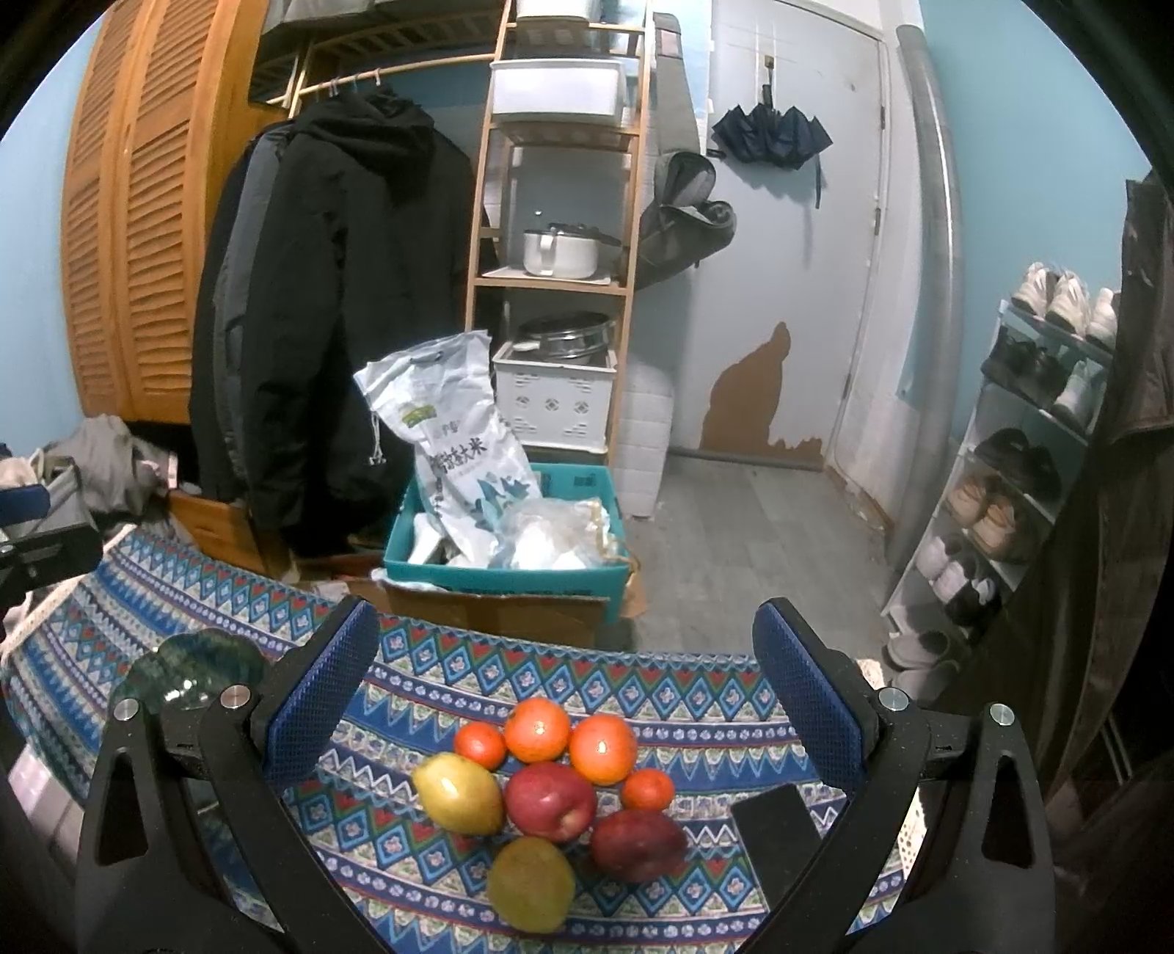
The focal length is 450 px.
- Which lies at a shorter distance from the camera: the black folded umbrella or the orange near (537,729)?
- The orange
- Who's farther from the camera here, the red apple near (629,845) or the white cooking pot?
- The white cooking pot
